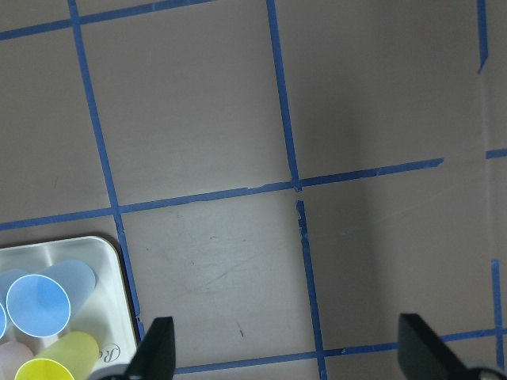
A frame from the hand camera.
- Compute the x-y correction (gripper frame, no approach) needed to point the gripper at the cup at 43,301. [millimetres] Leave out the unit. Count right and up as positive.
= -288, -118
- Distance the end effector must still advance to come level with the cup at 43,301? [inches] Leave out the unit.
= 11.7
